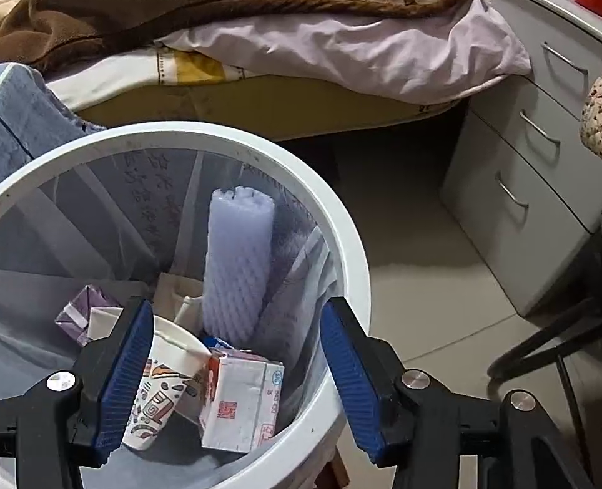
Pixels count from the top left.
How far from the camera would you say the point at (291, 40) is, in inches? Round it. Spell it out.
Twenty-one inches.
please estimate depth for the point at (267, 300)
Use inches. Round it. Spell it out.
Ten inches.
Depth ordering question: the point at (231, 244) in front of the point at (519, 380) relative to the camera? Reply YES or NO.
YES.
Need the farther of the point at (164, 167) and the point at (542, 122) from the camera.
The point at (542, 122).
